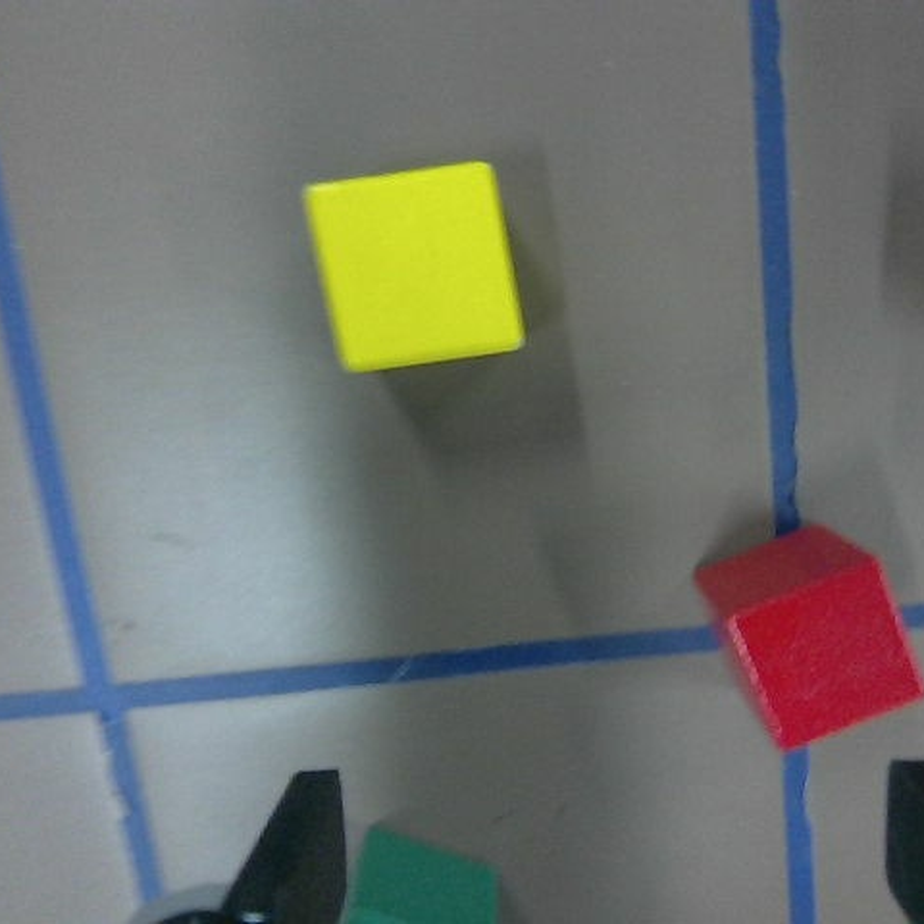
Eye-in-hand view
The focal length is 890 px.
Distance and direction, both horizontal and vertical, from the gripper's aim to the red block near (809, 616)? [cm] Roughly is fine.

right: 7, up: 0

Would the red block near (809, 616) remain out ahead of the end effector after it moves 4 centimeters forward?

yes

